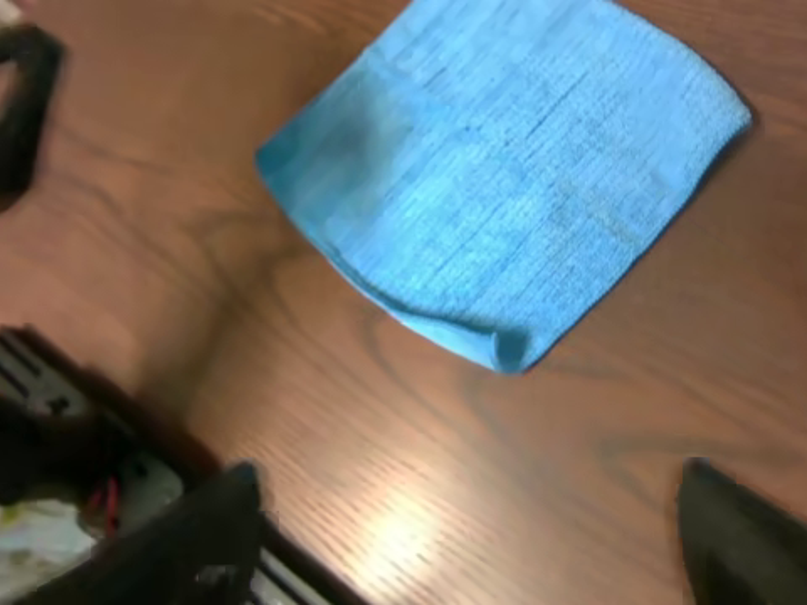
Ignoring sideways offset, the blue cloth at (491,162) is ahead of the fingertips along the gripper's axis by 13 inches.
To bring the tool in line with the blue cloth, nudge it right.
